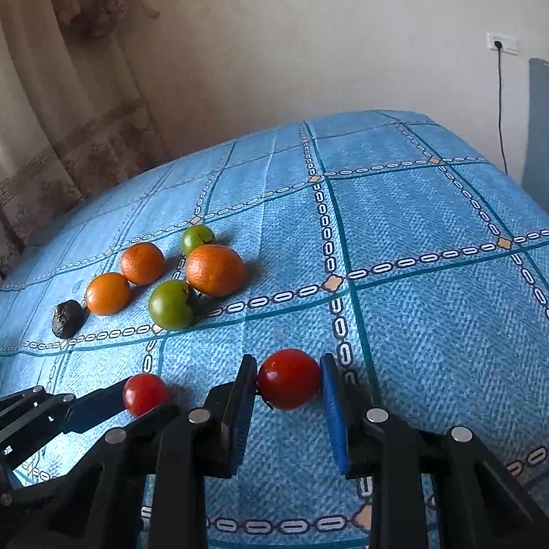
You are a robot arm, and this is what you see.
To bring the green fruit at column 170, row 309 to the red tomato at column 289, row 377, should the robot move it toward the left or the right side of the image?
right
Keeping the dark wrinkled fruit at column 68, row 317 where it is, which way must the green fruit at column 170, row 309 be moved to reach it, right or left?
left
To get the red tomato at column 289, row 377 over to the dark wrinkled fruit at column 68, row 317, would it have to move closer to the camera or farther from the camera?
farther
Quick check: is the red tomato at column 289, row 377 too wide for fingers that open to 7 cm? Return a boolean.
false
The red tomato at column 289, row 377 is fixed. To meet it, should the green fruit at column 170, row 309 go farther from the camera or closer to the camera? Reply with one of those two words.
closer
